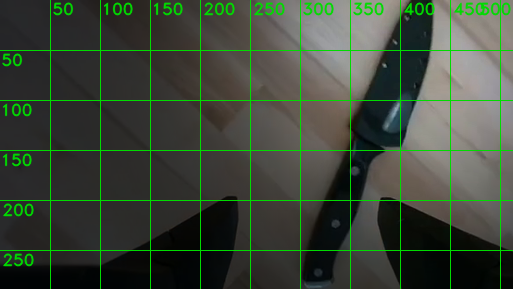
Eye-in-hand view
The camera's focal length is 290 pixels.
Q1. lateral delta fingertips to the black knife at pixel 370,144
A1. Right: 0.046 m.

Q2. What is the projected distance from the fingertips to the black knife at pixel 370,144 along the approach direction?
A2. 0.086 m.

